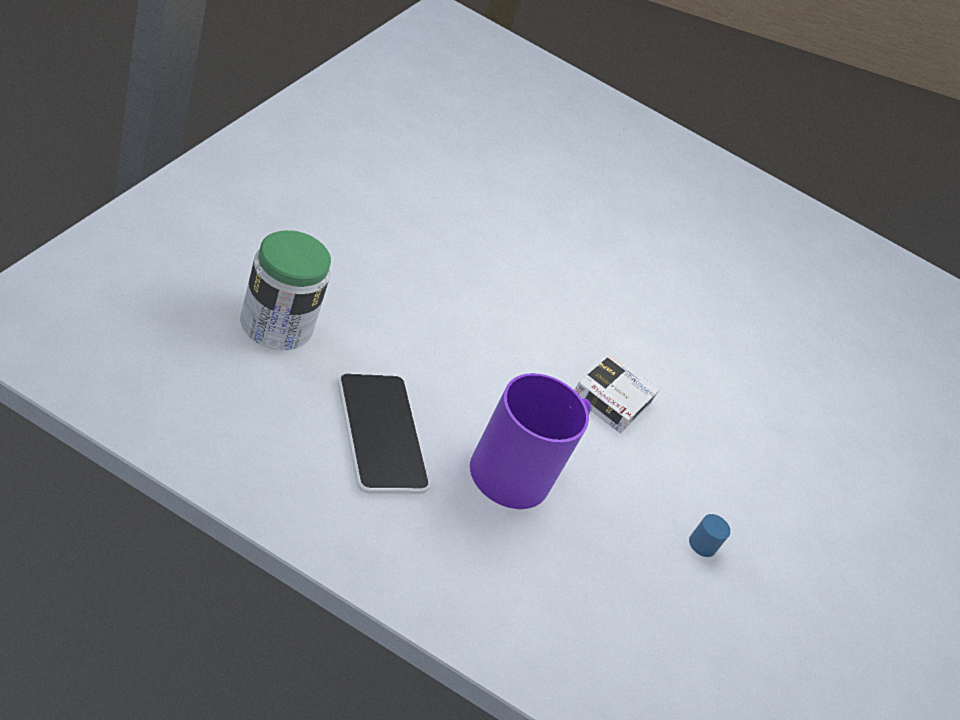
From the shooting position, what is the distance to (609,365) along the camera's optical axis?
132.4cm

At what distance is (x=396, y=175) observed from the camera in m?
1.494

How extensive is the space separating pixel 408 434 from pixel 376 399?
5.4 cm

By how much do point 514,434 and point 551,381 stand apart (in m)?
0.085

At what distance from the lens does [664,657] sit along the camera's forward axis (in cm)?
108.7

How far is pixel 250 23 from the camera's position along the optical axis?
337.7cm

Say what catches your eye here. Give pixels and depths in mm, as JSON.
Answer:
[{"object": "jar", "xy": [285, 290], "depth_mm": 1140}, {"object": "phone", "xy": [382, 434], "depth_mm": 1159}]

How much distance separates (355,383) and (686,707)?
0.467 m

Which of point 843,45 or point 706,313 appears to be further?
point 843,45

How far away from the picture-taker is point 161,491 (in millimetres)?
1047

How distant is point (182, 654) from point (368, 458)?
3.186ft

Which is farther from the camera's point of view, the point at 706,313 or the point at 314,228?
the point at 706,313

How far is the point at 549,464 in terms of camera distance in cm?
111.0

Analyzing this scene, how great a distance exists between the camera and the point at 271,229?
1.339 meters

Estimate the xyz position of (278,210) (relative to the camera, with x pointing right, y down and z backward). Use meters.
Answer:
(-0.246, -0.182, -1.367)

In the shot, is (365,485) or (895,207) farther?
(895,207)

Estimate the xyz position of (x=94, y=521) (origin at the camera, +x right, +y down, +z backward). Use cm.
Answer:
(-70.2, 29.4, -204.3)

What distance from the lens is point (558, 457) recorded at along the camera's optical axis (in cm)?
110.6
